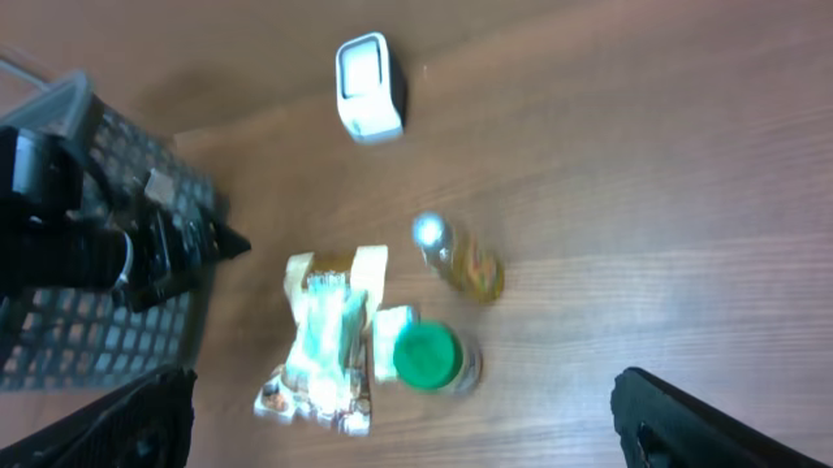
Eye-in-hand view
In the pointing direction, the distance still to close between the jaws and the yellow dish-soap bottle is 280 millimetres.
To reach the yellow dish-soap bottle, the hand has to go right.
